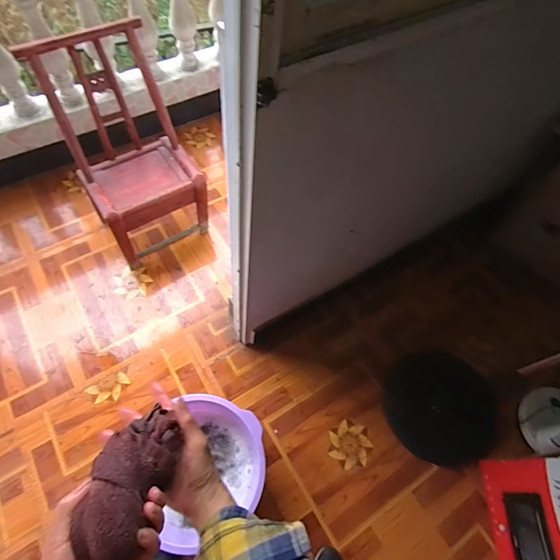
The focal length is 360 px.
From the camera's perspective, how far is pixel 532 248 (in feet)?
5.18

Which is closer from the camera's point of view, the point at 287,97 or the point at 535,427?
the point at 287,97

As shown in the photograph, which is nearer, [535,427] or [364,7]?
[364,7]

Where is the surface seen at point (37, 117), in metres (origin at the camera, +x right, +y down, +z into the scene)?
(-1.057, -0.706, 1.550)

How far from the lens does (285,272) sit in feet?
3.26

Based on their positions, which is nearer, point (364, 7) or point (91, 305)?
point (364, 7)

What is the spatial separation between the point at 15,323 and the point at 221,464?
96.4cm

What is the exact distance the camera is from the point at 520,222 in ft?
5.24

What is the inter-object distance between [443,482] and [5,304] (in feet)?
5.75

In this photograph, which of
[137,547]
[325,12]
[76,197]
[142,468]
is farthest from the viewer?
[76,197]

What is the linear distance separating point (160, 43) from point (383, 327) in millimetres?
1607

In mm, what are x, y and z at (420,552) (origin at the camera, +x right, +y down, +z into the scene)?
(433, 844, 1137)

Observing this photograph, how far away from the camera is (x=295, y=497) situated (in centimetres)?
115.3

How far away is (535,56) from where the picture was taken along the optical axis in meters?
1.02

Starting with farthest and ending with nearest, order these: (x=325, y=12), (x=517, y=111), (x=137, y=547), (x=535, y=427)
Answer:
(x=535, y=427), (x=517, y=111), (x=325, y=12), (x=137, y=547)

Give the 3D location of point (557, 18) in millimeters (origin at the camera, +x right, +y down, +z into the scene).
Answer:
(698, -660, 947)

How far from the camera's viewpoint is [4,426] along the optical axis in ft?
3.89

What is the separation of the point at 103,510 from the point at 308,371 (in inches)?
42.65

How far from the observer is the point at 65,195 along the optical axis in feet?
5.56

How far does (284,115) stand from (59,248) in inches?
56.76

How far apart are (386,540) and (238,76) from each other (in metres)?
1.32

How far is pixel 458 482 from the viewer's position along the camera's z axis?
1245mm

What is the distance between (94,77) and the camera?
3.917ft
